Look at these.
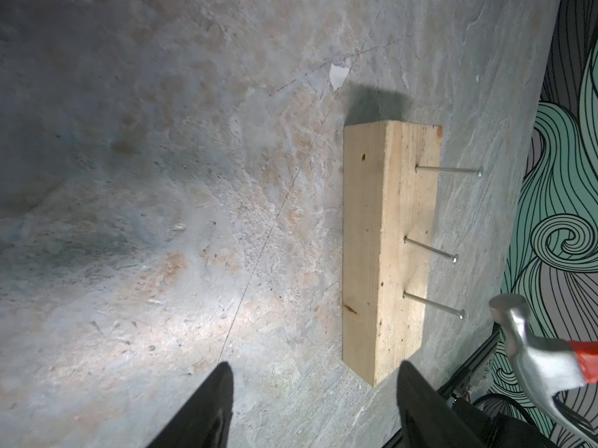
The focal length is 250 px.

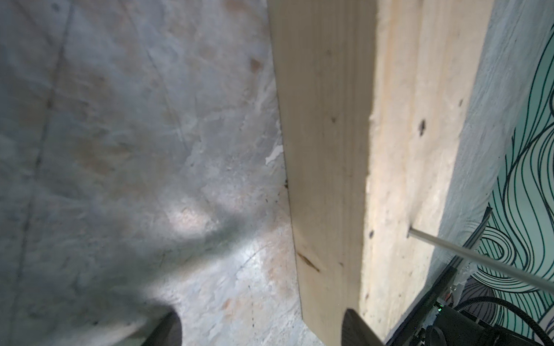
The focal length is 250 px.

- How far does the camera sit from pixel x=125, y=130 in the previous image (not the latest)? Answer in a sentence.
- The distance from the camera to pixel x=125, y=130 in the previous image (not the latest) is 4.7 inches.
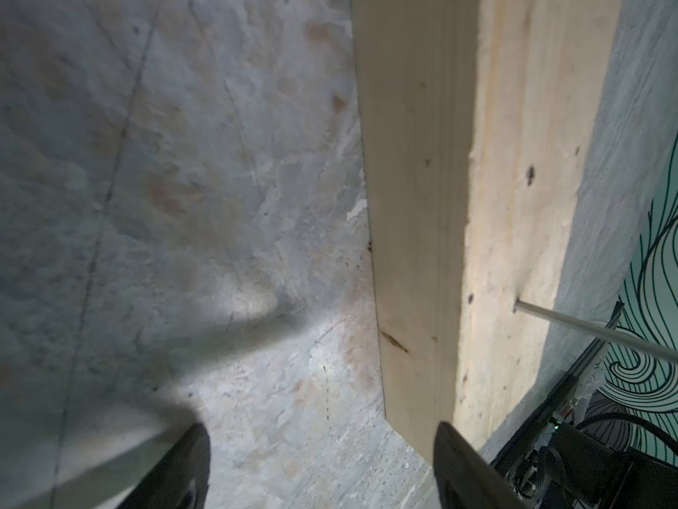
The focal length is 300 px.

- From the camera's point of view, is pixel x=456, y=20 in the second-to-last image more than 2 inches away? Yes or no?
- Yes
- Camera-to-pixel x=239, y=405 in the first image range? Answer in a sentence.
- The distance between the lens and pixel x=239, y=405 in the first image is 7.0 inches.
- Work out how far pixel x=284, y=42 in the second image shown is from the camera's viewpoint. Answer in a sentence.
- Along the camera's viewing axis, pixel x=284, y=42 in the second image shown is 3.2 inches out.
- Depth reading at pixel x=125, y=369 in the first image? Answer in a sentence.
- The image puts pixel x=125, y=369 in the first image at a depth of 5.3 inches.
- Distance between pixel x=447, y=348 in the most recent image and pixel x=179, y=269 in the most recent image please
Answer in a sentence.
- The distance of pixel x=447, y=348 in the most recent image from pixel x=179, y=269 in the most recent image is about 3.4 inches.
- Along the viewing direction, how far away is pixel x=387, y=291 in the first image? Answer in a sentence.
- The distance between the camera and pixel x=387, y=291 in the first image comes out to 7.7 inches.
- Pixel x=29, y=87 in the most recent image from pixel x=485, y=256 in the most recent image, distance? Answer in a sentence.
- The distance from pixel x=29, y=87 in the most recent image to pixel x=485, y=256 in the most recent image is 4.4 inches.
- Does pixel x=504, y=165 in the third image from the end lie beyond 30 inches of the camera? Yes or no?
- No
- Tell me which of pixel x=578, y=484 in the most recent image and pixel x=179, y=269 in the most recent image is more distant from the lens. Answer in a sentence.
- Between pixel x=179, y=269 in the most recent image and pixel x=578, y=484 in the most recent image, the one that lies farther from the camera is pixel x=578, y=484 in the most recent image.
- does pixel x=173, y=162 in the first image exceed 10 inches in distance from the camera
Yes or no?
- No
